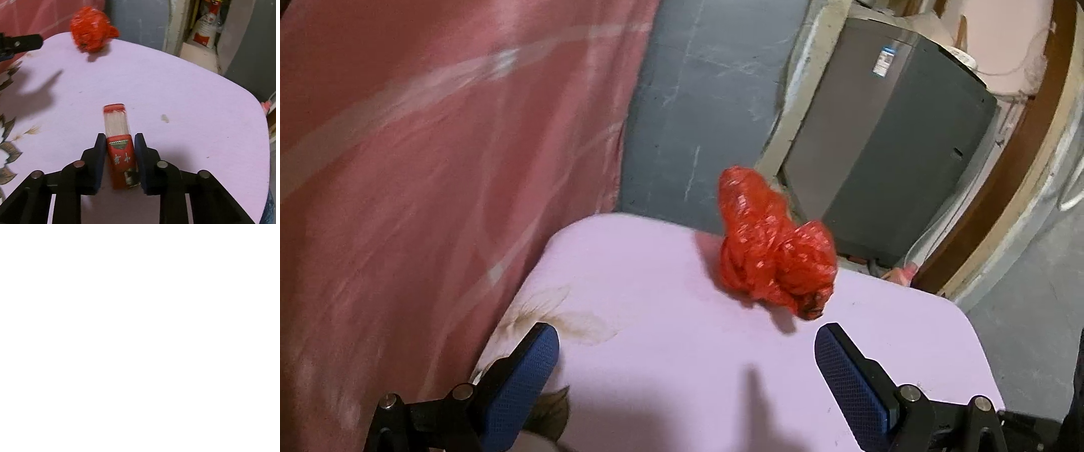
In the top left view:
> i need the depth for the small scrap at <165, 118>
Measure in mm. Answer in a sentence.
Relative to the camera, the small scrap at <165, 118> sits at a depth of 144 millimetres.
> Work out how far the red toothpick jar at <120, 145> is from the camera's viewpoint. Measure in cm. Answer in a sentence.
From the viewpoint of this photo, the red toothpick jar at <120, 145> is 11.1 centimetres away.
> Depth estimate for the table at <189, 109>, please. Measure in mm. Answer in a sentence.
The camera sees the table at <189, 109> at a depth of 153 millimetres.
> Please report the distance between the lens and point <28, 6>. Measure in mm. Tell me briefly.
In camera coordinates, point <28, 6> has a depth of 148 millimetres.
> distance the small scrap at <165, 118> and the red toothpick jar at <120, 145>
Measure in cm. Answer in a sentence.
The real-world distance between the small scrap at <165, 118> and the red toothpick jar at <120, 145> is approximately 5.7 centimetres.
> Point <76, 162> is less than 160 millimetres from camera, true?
Yep.
